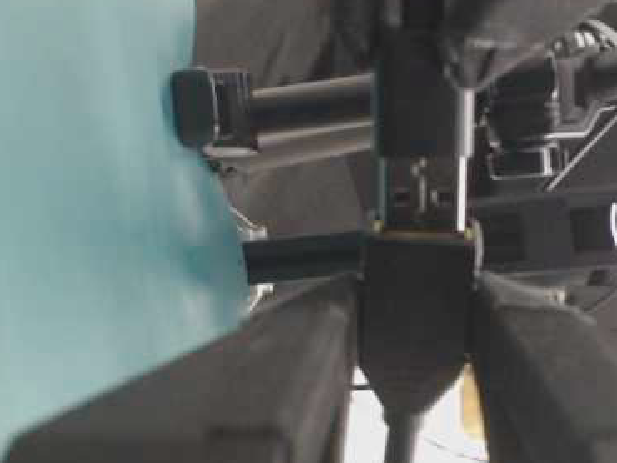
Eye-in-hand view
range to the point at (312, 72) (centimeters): 104
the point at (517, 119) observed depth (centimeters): 51
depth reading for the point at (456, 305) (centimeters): 15
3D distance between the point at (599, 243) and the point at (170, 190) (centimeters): 19
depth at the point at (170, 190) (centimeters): 47
